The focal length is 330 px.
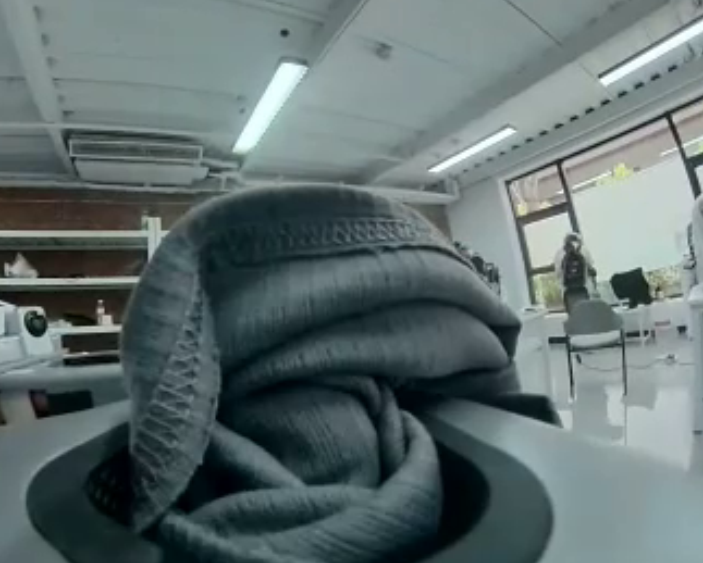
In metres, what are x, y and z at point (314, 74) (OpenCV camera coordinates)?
(-0.261, -1.695, 2.373)

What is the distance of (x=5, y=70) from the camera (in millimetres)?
1272

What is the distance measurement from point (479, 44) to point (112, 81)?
9.833ft

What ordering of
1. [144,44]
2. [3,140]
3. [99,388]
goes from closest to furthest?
1. [99,388]
2. [144,44]
3. [3,140]

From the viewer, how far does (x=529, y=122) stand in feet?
12.716

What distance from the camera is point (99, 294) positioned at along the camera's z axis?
2829mm

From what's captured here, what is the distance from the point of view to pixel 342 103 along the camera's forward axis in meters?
2.867

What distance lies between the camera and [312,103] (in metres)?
2.766

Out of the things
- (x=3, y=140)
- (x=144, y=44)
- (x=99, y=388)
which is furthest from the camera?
(x=3, y=140)

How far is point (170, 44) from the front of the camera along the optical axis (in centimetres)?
166.1

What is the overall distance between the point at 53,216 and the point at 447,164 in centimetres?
462.4

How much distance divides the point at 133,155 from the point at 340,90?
2.072 meters

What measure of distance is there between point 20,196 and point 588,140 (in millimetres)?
7133

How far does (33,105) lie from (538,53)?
4.513 m

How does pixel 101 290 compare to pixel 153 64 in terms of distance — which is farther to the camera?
pixel 101 290

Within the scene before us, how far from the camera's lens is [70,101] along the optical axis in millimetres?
1856

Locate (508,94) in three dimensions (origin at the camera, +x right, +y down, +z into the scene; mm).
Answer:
(1578, -1729, 2791)

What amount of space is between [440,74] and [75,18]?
9.596 feet

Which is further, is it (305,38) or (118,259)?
(118,259)

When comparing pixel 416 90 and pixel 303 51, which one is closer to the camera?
pixel 303 51

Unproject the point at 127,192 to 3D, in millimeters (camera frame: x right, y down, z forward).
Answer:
(-2530, -962, 3102)

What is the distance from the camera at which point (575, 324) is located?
8.426 ft

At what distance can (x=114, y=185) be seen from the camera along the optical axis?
2.914 meters
